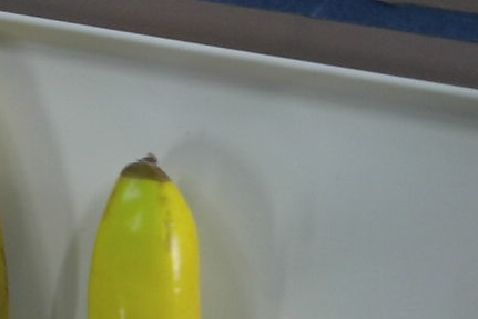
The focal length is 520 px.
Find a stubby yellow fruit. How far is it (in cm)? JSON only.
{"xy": [143, 285], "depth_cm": 15.7}
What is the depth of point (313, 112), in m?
0.182
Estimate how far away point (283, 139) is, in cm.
18.4
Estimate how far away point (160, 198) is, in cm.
16.1
